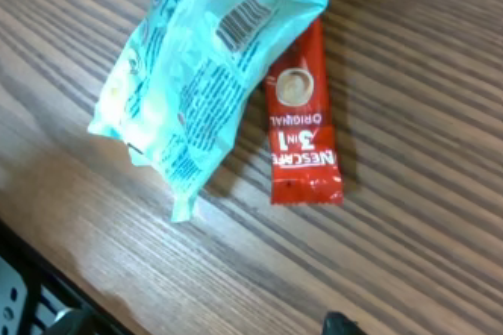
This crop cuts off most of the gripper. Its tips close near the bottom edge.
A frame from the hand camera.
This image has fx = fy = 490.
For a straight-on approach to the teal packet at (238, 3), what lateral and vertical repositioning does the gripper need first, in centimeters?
right 1.2; up 4.5
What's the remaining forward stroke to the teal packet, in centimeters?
12.6
